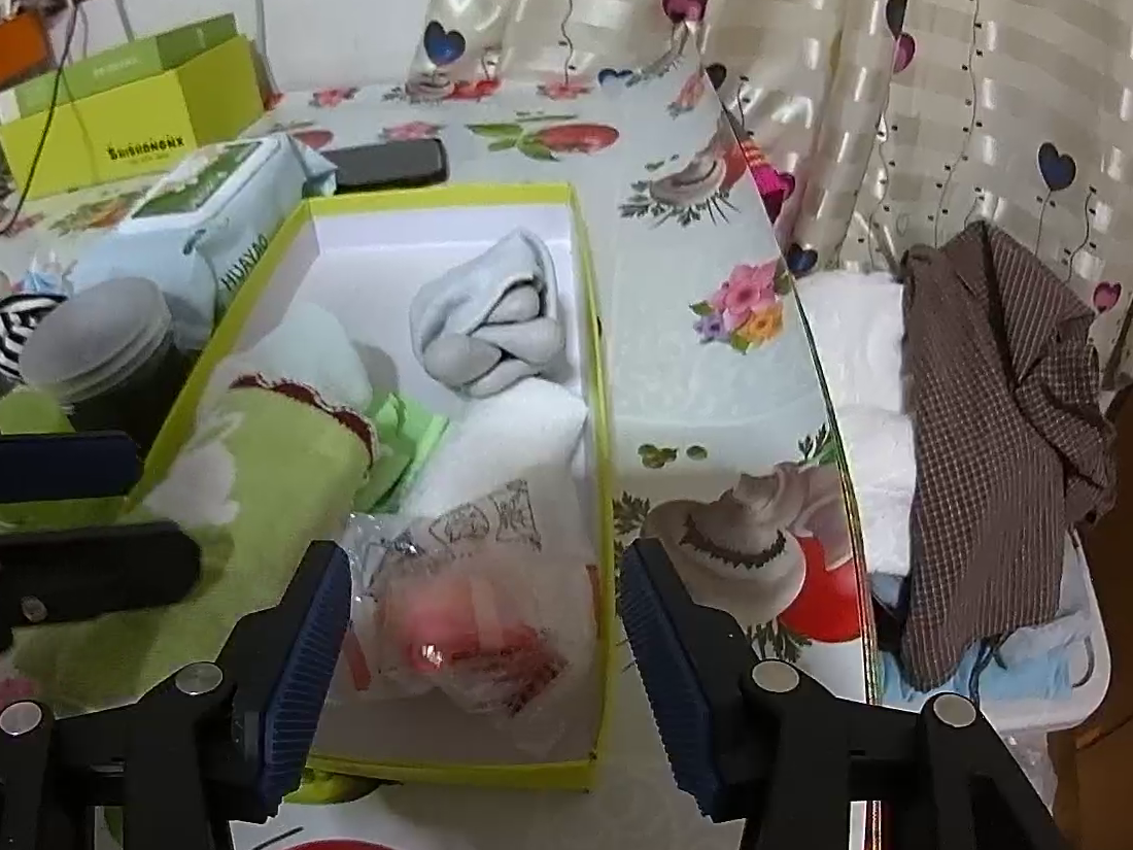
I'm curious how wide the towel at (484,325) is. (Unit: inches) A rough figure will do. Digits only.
2
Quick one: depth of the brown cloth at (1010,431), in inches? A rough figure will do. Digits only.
14
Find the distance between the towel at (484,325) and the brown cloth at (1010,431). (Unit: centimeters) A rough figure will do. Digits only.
43
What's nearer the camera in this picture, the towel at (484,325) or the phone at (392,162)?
towel
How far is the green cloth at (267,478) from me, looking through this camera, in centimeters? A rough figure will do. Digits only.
15
